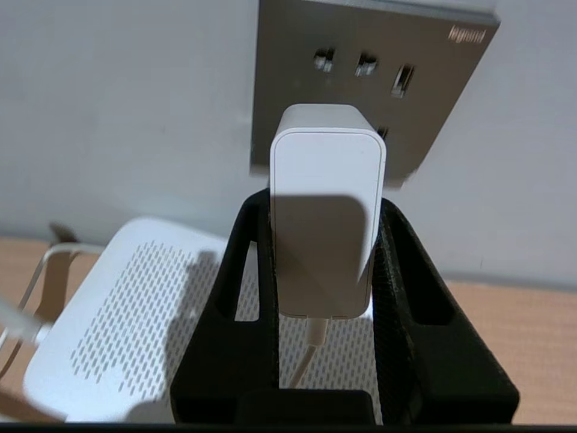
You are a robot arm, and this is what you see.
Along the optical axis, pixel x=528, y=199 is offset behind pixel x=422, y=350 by 171 millimeters.
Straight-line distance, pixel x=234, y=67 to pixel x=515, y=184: 177 millimeters.
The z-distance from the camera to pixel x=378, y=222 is 106 millimeters.
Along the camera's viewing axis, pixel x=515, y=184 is 232 millimeters out.
